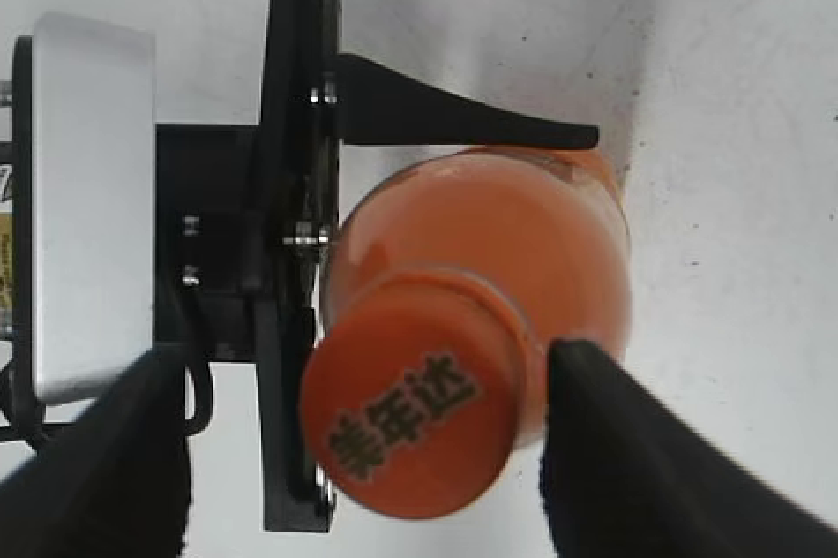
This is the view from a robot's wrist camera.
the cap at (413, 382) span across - 0.03 metres
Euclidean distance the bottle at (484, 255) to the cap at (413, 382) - 0.04 metres
